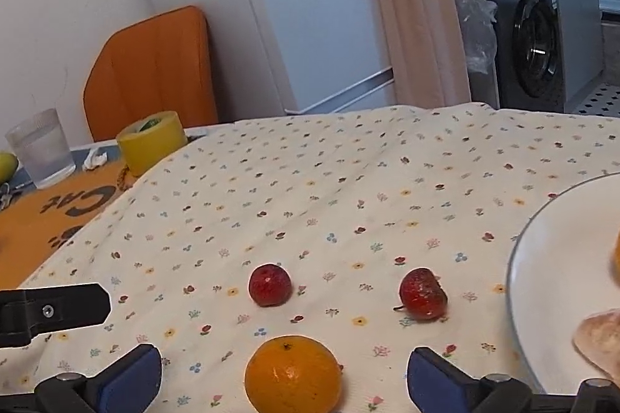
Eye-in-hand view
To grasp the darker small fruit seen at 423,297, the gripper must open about 2.1 centimeters.
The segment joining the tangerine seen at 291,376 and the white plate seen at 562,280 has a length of 14.1 centimeters.
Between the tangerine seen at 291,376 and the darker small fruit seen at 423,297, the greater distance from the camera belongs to the darker small fruit.
